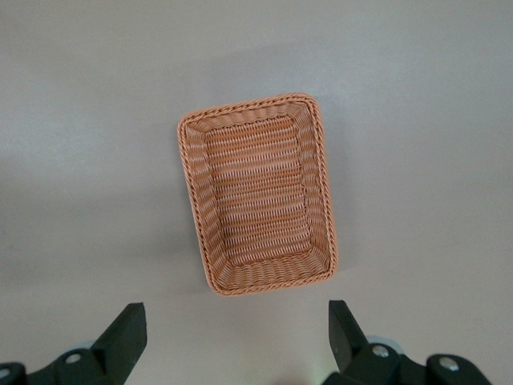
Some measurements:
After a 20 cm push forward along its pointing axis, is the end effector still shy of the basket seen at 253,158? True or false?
true
